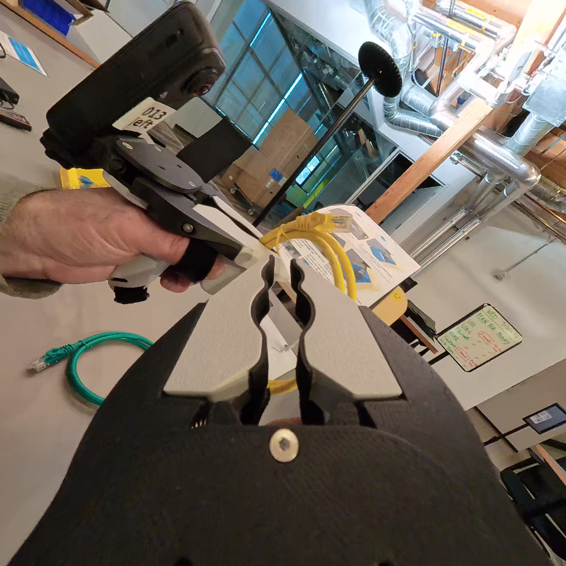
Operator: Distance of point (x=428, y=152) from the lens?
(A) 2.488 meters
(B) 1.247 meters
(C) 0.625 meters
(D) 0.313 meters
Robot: (A) 2.488 meters
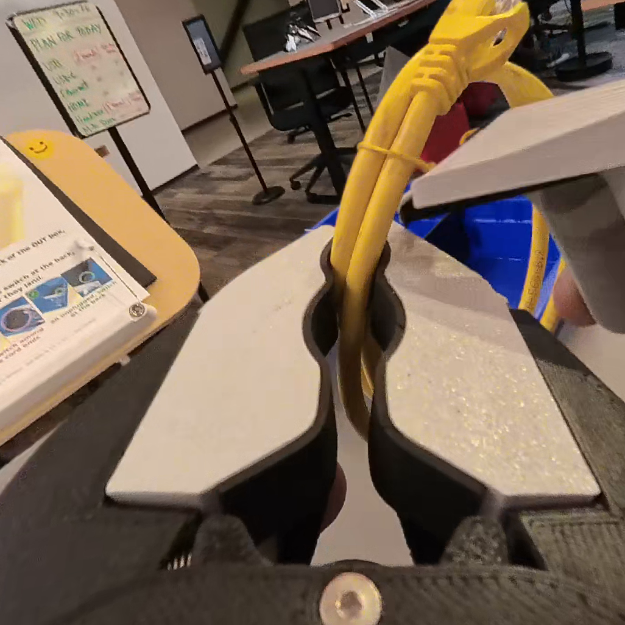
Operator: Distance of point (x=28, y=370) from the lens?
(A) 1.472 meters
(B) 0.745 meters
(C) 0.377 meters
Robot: (C) 0.377 meters
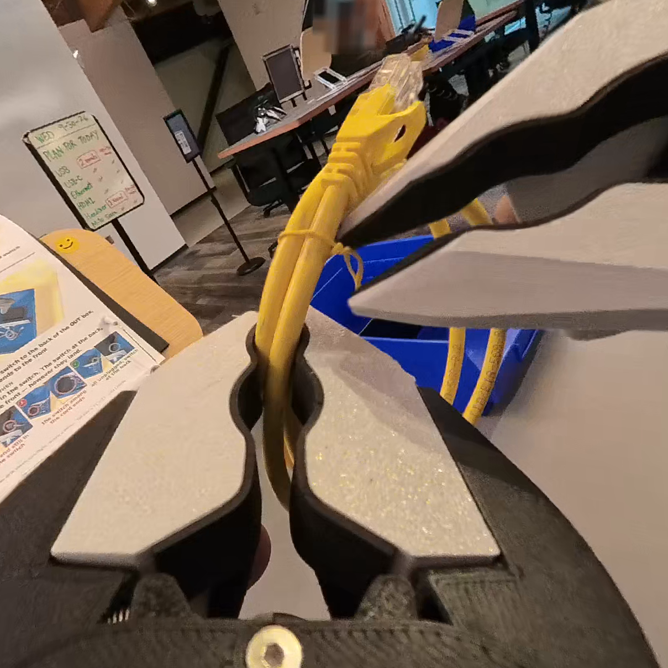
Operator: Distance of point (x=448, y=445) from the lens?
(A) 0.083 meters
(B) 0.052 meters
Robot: (A) 0.083 meters
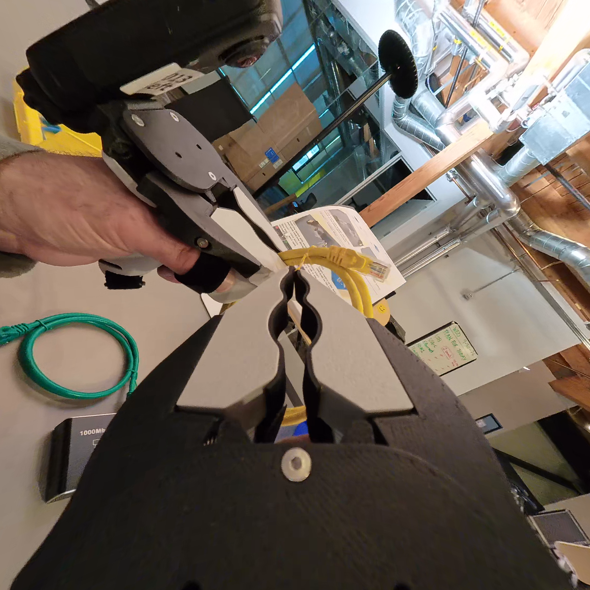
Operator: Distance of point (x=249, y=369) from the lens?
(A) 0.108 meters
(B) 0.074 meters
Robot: (B) 0.074 meters
